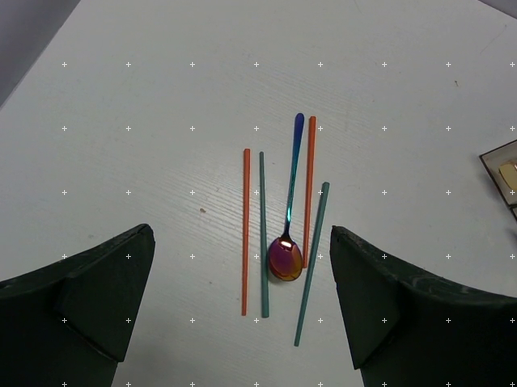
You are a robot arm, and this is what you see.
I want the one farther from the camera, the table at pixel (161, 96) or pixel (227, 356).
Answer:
table at pixel (161, 96)
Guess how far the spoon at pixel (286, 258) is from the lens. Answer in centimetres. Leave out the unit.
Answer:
33.8
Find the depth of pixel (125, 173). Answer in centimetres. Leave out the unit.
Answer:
35.2
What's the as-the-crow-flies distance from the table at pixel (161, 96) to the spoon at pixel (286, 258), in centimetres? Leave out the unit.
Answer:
24.1
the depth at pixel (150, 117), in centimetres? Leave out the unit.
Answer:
37.2
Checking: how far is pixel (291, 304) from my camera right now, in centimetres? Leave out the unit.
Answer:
35.0
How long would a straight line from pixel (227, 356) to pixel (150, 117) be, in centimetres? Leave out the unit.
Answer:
28.1
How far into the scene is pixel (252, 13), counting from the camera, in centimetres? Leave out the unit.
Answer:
43.3
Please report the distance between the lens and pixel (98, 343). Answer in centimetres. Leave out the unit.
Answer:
9.6
